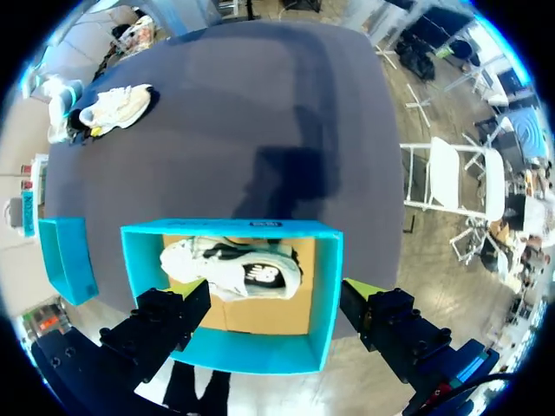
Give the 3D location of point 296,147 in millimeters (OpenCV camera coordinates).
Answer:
(43, -139, 375)

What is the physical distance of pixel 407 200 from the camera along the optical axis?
1.106m

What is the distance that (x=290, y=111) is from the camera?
0.370m

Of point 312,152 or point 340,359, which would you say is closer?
point 312,152

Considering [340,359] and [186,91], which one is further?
[340,359]

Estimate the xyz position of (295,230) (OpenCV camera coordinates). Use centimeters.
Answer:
(2.7, 2.6, 25.6)

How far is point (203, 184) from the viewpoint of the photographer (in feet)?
1.238

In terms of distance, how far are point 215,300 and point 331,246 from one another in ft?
0.988

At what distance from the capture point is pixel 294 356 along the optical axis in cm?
31.0

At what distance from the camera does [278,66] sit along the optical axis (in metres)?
0.361

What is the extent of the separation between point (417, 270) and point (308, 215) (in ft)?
5.036

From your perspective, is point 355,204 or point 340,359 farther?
point 340,359

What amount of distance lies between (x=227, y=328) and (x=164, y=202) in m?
0.350

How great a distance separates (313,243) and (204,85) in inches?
18.62

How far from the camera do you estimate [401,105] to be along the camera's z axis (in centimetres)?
112.1

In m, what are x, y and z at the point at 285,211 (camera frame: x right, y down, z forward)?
(0.020, -0.003, 0.382)

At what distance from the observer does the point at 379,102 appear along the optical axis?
1.212 ft

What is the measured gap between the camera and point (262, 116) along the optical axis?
0.370m

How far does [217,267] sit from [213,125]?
1.006 ft

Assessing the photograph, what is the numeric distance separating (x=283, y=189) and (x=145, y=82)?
0.557 meters

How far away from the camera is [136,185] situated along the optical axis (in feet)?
1.230
